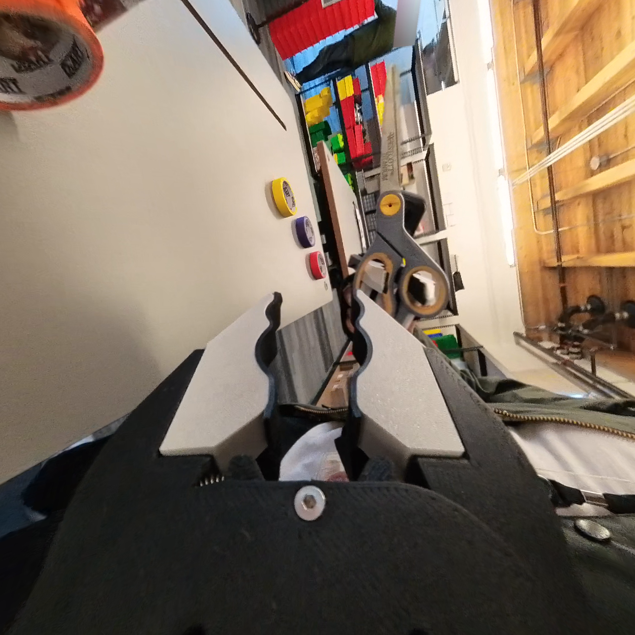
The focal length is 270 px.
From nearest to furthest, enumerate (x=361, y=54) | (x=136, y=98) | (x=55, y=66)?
(x=55, y=66) < (x=136, y=98) < (x=361, y=54)

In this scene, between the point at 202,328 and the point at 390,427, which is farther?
the point at 202,328

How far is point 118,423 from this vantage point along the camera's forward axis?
256 mm

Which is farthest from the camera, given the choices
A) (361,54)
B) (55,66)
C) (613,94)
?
(361,54)

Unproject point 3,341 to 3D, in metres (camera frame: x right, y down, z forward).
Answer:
(-0.213, 0.016, 0.181)

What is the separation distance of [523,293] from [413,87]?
372.4 cm

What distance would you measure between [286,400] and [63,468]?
200.9 cm

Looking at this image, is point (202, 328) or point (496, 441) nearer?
point (496, 441)

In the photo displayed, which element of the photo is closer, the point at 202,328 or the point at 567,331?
the point at 202,328

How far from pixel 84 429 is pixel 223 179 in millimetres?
424

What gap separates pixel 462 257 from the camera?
4533 millimetres

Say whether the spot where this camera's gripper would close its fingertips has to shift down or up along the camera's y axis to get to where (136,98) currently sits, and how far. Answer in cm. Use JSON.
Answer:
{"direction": "up", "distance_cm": 24.9}

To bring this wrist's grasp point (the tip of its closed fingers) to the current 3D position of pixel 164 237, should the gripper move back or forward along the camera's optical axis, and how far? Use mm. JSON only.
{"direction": "forward", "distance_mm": 173}

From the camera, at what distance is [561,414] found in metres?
0.303

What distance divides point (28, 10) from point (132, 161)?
162 mm

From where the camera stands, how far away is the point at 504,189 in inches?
153.45

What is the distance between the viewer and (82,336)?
8.85 inches

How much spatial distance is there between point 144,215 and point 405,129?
16.856ft

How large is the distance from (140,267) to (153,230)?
0.054m

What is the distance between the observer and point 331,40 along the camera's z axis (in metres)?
4.137

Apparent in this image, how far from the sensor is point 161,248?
318 mm

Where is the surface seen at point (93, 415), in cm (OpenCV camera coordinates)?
(-18.7, 8.2, 22.2)

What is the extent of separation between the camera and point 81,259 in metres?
0.234

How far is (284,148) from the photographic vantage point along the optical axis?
0.821 m

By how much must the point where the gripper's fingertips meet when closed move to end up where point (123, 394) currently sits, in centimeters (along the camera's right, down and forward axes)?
(-18.0, 8.6, 9.6)

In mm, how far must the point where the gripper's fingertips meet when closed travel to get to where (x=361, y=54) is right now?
5003

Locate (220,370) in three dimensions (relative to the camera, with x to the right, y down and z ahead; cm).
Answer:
(-3.1, 1.7, 8.5)
